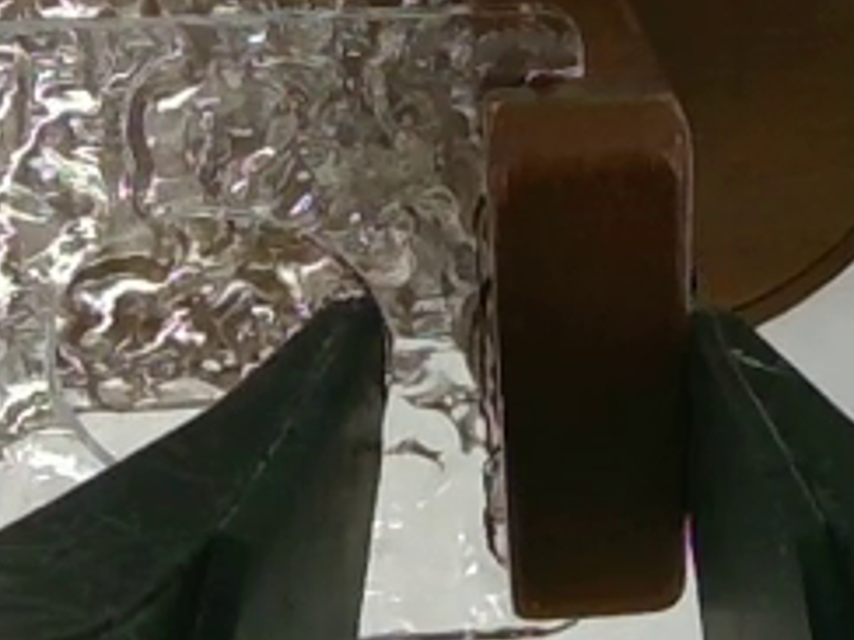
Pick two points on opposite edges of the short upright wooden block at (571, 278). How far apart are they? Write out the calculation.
Actual span ~ 2.0 cm
Opposite edges: (490, 280), (693, 276)
Apparent span = sqrt((693 - 490)**2 + (280 - 276)**2) = 203 px
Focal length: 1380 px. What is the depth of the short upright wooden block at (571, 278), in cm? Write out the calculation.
Distance = focal length * actual span / apparent span = 1380 * 2.0 / 203 = 13.6 cm
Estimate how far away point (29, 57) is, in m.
0.153
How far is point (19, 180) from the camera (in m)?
0.161
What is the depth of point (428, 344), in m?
0.162
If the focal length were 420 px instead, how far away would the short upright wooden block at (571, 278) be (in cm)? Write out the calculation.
Distance = focal length * actual span / apparent span = 420 * 2.0 / 203 = 4.1 cm
